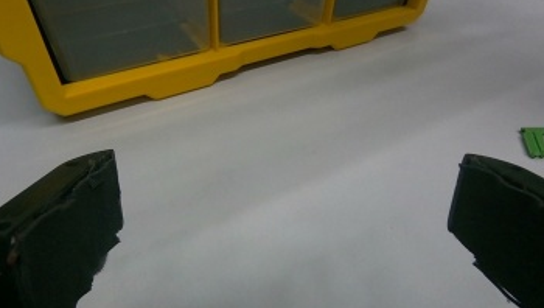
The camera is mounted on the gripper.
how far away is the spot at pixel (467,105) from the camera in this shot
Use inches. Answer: 12 inches.
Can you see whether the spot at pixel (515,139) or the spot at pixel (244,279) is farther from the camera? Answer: The spot at pixel (515,139) is deeper.
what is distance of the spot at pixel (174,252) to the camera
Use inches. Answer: Maybe 7 inches.
